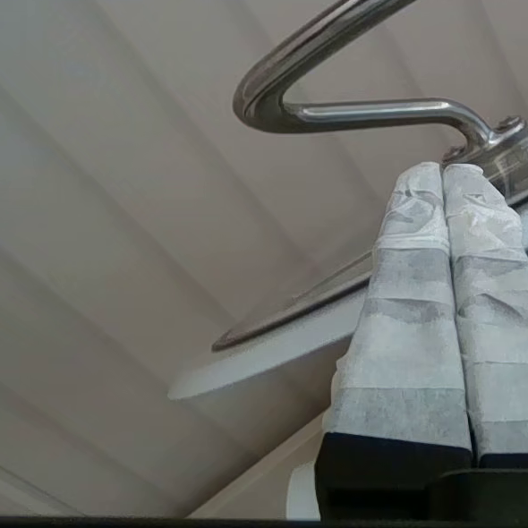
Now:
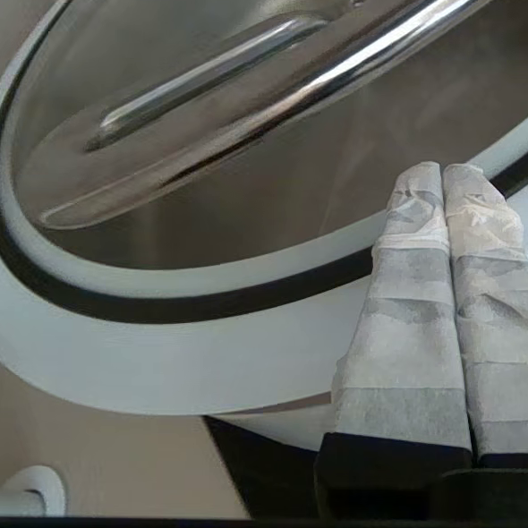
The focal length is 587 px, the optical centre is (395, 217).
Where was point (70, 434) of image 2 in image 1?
out of view
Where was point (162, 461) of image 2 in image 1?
out of view
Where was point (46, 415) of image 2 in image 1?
out of view
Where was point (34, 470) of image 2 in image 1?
out of view
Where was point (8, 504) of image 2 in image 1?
out of view
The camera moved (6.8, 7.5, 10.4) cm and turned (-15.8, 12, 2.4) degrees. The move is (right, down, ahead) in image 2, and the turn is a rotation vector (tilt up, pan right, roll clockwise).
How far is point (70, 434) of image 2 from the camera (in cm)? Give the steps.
Match in image 1: out of view, so can't triangulate
Estimated depth ~ 31.0 cm
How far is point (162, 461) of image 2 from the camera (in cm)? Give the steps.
Match in image 1: out of view, so can't triangulate
Estimated depth ~ 28.2 cm
